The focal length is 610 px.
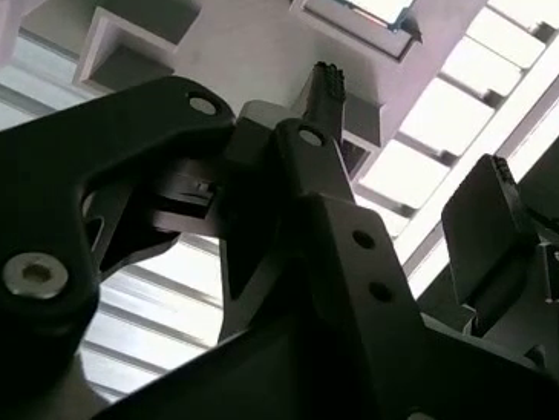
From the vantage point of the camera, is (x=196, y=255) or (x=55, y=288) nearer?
(x=55, y=288)

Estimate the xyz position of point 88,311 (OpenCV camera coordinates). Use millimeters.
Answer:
(-21, 11, 71)

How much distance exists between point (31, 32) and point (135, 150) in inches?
9.30

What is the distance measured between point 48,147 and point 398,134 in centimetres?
23.9

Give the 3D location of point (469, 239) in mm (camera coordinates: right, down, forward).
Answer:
(44, 7, 137)

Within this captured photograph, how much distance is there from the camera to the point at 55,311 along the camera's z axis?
0.068 metres

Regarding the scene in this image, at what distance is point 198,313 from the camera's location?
398 mm

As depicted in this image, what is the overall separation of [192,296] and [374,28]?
0.211 metres

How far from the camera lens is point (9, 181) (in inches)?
3.17

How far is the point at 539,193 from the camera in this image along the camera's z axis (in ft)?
4.242

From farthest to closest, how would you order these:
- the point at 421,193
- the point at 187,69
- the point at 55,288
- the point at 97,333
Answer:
1. the point at 97,333
2. the point at 421,193
3. the point at 187,69
4. the point at 55,288

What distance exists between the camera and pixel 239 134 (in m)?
0.115

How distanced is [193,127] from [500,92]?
222mm

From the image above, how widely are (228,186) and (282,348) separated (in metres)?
0.040

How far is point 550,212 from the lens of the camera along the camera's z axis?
4.323 feet

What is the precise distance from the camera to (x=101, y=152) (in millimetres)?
91

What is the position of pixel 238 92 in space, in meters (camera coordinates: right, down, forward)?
(-0.019, -0.057, 0.295)

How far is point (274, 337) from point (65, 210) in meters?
0.031

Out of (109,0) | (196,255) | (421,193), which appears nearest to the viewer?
(109,0)

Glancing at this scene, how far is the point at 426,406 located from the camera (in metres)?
0.068

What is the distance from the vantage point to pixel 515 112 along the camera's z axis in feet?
0.950
